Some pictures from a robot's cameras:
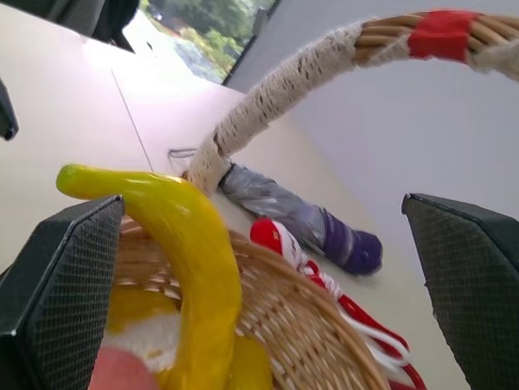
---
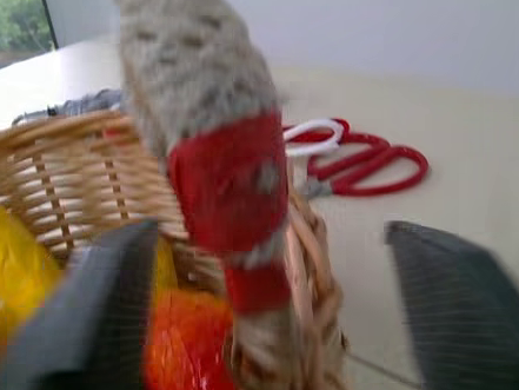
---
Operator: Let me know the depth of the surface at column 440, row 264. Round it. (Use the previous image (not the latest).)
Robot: 0.09 meters
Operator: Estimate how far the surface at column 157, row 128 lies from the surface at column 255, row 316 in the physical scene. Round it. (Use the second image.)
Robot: 0.03 meters
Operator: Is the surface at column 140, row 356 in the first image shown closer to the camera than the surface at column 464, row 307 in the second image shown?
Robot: nope
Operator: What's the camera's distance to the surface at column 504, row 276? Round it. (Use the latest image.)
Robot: 0.07 meters
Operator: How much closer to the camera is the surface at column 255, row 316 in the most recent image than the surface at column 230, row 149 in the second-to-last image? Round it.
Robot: 0.12 meters
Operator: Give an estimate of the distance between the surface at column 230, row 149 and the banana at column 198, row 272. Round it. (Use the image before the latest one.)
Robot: 0.06 meters
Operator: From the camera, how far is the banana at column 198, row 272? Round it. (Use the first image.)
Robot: 0.18 meters
